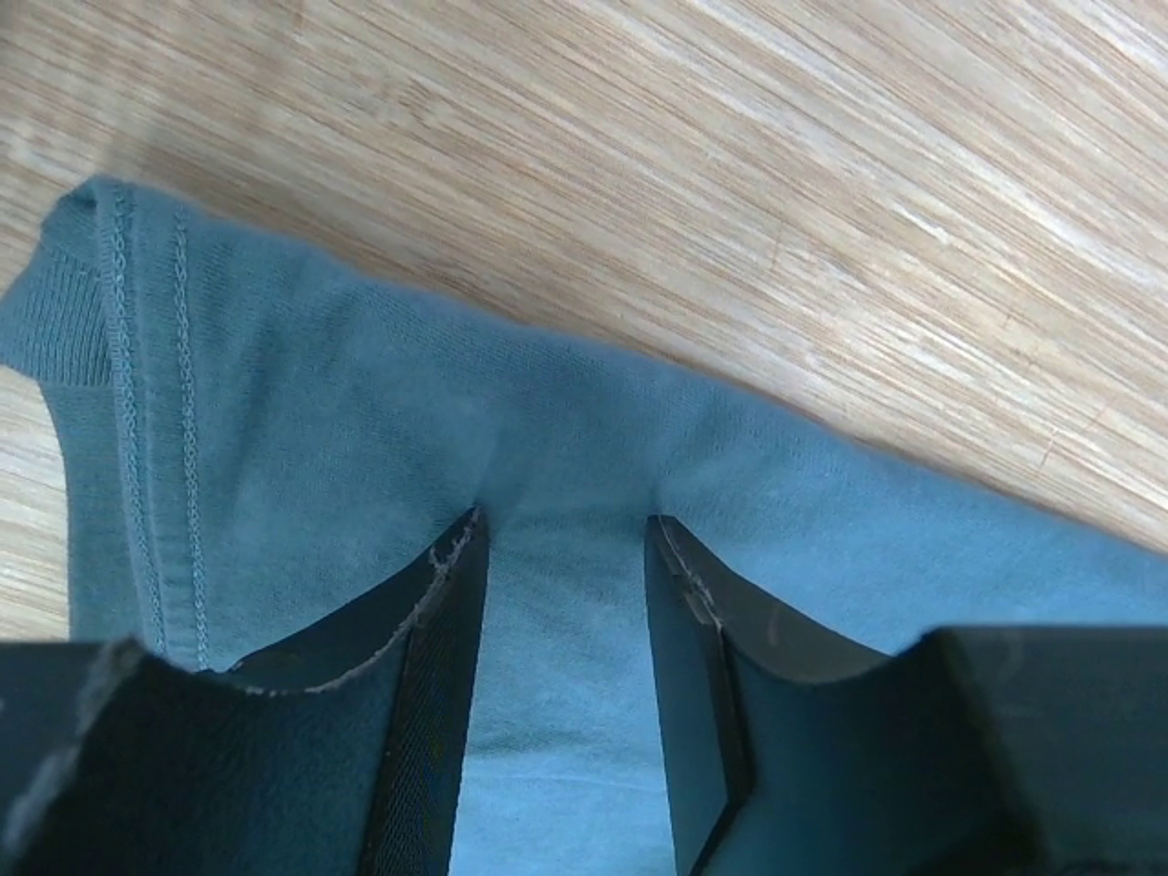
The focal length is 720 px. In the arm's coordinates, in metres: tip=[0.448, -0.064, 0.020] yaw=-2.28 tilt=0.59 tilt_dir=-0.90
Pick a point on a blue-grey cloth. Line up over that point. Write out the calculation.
Blue-grey cloth: pixel (281, 418)
Where the gripper would land: (568, 523)
Offset right in the image ~ -0.054 m
Offset up in the image ~ 0.026 m
Image right, in the arm's axes = (cos(yaw), sin(yaw)) = (cos(-2.28), sin(-2.28)) = (-0.651, -0.759)
Image up, in the arm's axes = (-sin(yaw), cos(yaw)) = (0.759, -0.651)
Move = offset right * image right + offset up * image up = -0.054 * (-0.651, -0.759) + 0.026 * (0.759, -0.651) = (0.055, 0.024) m
New position = tip + move = (0.448, -0.064) + (0.055, 0.024) = (0.503, -0.040) m
Distance to move = sqrt(0.055**2 + 0.024**2) = 0.060 m
Lined up before the move (within 0.02 m)? 0.060 >= 0.02, so no
